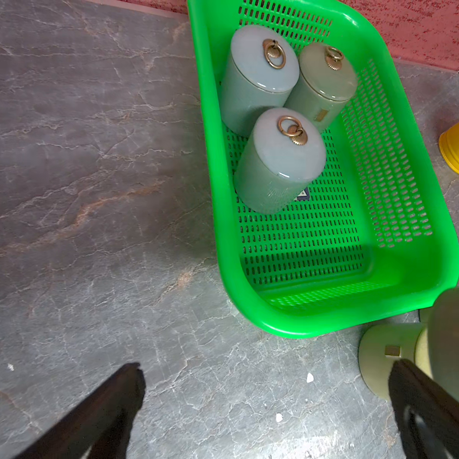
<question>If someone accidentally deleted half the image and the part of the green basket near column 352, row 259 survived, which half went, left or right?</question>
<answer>left</answer>
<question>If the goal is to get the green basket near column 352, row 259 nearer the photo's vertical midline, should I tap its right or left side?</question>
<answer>right</answer>
